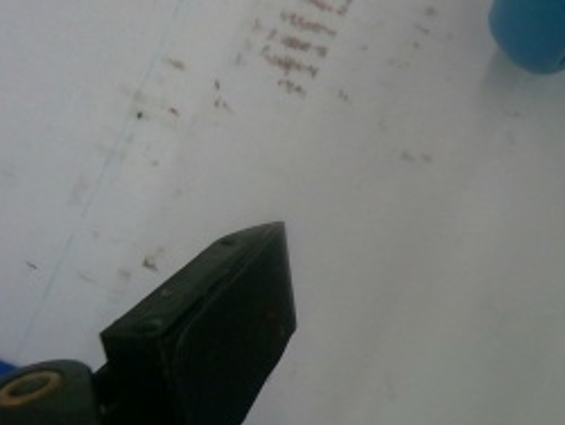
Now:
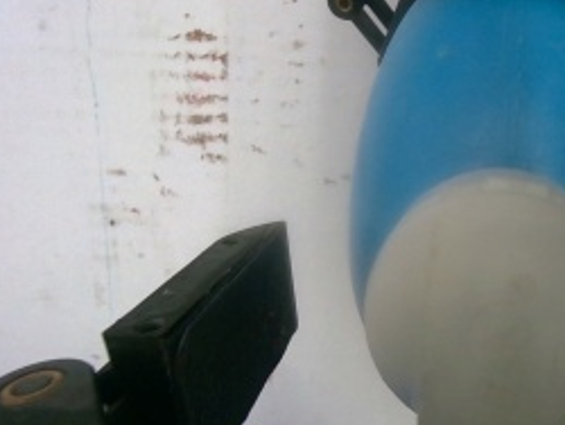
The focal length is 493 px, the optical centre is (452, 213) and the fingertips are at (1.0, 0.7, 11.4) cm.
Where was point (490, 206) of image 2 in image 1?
out of view
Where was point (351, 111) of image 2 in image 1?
[459, 94]
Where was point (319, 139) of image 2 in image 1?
[415, 109]
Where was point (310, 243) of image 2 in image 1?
[361, 215]
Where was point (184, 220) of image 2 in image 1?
[226, 141]
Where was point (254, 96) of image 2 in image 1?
[364, 42]
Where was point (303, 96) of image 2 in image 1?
[417, 61]
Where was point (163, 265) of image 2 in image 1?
[176, 183]
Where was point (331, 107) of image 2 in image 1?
[440, 83]
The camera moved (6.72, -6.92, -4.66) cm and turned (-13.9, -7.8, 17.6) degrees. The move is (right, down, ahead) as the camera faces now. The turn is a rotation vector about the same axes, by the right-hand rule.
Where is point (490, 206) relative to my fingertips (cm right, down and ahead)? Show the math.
Same point in image 1: out of view, so can't triangulate
Depth by eye ≈ 7.8 cm
Right of the camera = (x − centre x) × depth ÷ focal length = (490 − 452) × 7.8 ÷ 493 = 0.6 cm
Down from the camera = (y − centre y) × depth ÷ focal length = (206 − 213) × 7.8 ÷ 493 = -0.1 cm
From the fingertips = (right, down, depth) − fingertips = (0.6, -0.1, 7.8) − (1.0, 0.7, 11.4) = (-0.4, -0.8, -3.6) cm
Would closing now pinch that exact spot? no
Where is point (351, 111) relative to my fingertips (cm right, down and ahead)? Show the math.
Same point in image 1: (459, 94)
Lens distortion: small
Without the rotation = (459, 94) rotated by (13.9, 7.8, -17.6) degrees = (470, -50)
Disparity in y = -50 − 111 = -161 px
Pixels from centre = -50 − 213 = -263 px
Depth = (focal length × move down − pixels from centre × move ahead) ÷ disparity = (493 × (-6.92) − (-263) × (-4.66)) ÷ (-161) = (-3411.56 − 1225.58) ÷ (-161) = -4637.14 ÷ (-161) = 28.8 cm
Right of the camera = (x − centre x) × depth ÷ focal length = (351 − 452) × 28.8 ÷ 493 = -5.9 cm
Down from the camera = (y − centre y) × depth ÷ focal length = (111 − 213) × 28.8 ÷ 493 = -6.0 cm
From the fingertips = (right, down, depth) − fingertips = (-5.9, -6.0, 28.8) − (1.0, 0.7, 11.4) = (-6.9, -6.7, 17.4) cm
Would closing now pinch that exact spot? no
